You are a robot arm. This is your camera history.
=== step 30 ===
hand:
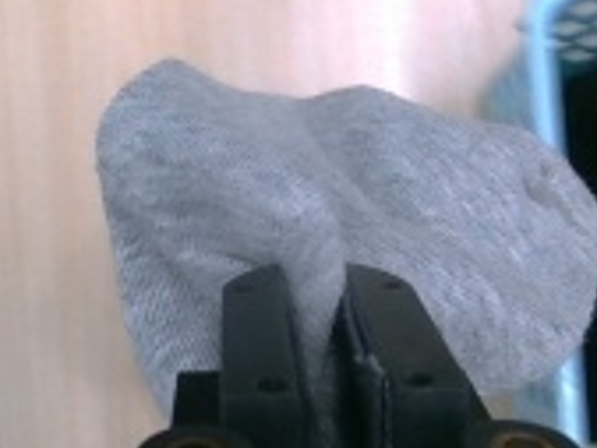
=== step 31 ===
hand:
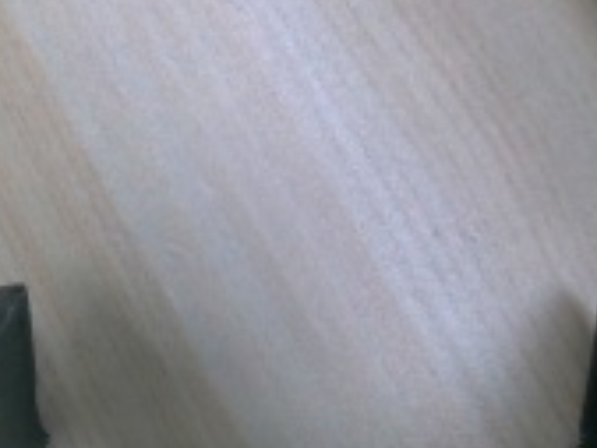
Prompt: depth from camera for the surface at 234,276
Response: Roughly 108 millimetres.

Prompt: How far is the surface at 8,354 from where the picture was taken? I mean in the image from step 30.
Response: The surface at 8,354 sits about 303 millimetres away.

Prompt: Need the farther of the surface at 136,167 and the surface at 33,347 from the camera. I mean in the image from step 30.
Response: It's the surface at 33,347.

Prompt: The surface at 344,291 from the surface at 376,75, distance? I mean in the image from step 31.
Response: It's about 32 millimetres.

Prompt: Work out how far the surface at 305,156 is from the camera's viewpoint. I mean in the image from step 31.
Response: 112 millimetres or so.

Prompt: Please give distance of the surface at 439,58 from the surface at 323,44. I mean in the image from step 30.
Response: 47 millimetres or so.

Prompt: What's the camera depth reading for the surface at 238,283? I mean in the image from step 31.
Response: Around 108 millimetres.

